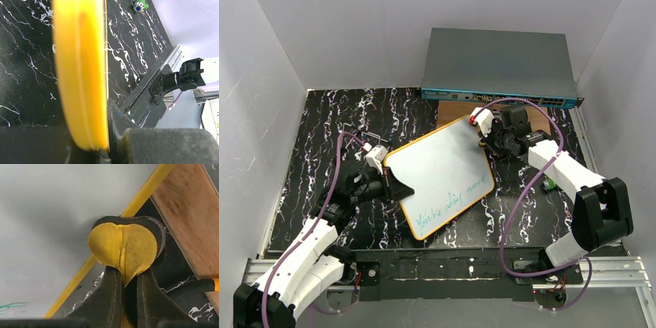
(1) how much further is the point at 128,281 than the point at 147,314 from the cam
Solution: Roughly 4.2 cm
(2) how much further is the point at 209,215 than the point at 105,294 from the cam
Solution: Roughly 16.9 cm
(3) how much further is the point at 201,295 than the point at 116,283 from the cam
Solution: Roughly 18.2 cm
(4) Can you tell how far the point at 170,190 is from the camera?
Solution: Roughly 25.8 cm
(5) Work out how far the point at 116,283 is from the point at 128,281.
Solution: Roughly 1.2 cm
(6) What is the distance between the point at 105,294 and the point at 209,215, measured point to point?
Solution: Roughly 20.3 cm
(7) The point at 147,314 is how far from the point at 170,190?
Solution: Roughly 19.8 cm
